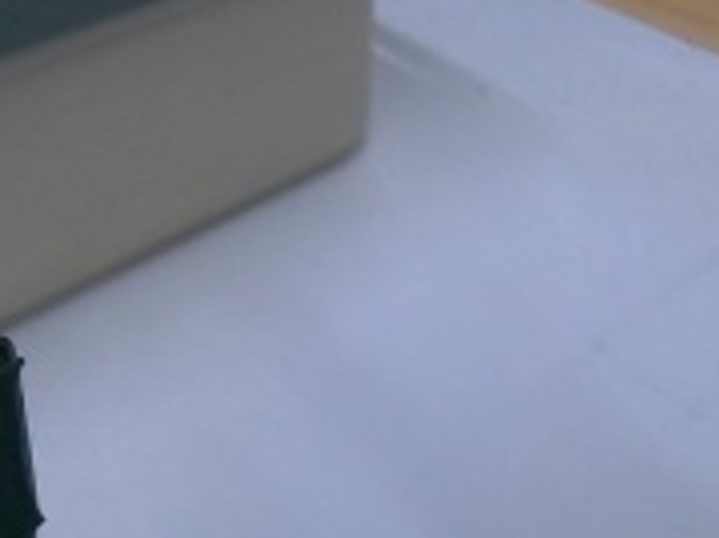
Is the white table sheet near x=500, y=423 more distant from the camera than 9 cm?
Yes
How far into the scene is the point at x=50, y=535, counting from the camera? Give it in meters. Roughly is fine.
Around 0.19 m
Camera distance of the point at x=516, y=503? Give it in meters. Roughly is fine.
Around 0.19 m
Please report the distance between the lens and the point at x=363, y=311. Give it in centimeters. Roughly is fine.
Around 24 cm
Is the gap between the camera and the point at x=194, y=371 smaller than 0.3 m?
Yes
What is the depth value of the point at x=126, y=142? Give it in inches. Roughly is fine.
Around 9 in
